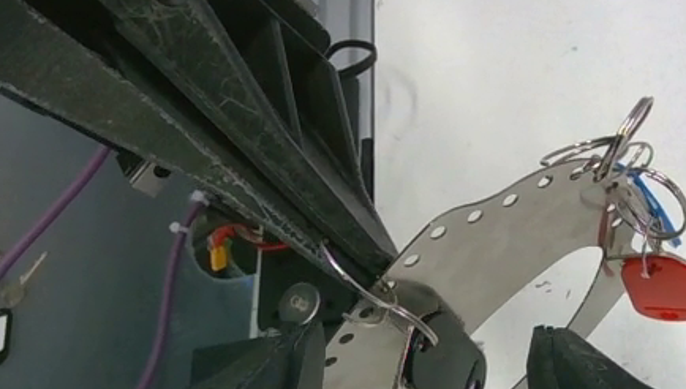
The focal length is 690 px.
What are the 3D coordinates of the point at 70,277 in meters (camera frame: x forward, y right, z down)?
(0.579, -0.216, 0.068)

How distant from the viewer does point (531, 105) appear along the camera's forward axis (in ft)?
1.465

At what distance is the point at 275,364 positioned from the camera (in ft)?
0.387

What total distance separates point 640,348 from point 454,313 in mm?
220

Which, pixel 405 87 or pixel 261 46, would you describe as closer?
pixel 261 46

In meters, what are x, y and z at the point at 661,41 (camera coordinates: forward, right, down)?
(0.422, 0.203, -0.098)

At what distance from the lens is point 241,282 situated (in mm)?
491

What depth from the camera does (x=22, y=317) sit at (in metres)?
0.584

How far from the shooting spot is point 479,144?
0.451m

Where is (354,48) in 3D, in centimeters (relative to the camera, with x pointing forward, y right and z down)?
(54.1, 1.1, -11.1)

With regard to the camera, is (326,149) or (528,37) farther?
(528,37)

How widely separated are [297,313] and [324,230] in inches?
11.40

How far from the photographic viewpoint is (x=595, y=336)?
0.354 m

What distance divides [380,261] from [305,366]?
34mm

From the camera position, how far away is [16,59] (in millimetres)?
160

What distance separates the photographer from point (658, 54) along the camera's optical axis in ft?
1.376

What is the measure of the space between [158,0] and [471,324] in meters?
0.106

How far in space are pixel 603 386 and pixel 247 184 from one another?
9.3cm

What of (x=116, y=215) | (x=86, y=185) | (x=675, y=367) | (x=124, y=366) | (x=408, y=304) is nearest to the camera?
(x=408, y=304)

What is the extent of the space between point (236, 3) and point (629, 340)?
0.268 meters

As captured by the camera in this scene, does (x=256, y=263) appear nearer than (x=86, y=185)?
Yes

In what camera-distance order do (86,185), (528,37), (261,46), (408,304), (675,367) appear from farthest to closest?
(86,185) → (528,37) → (675,367) → (261,46) → (408,304)

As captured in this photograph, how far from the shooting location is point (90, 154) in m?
0.643
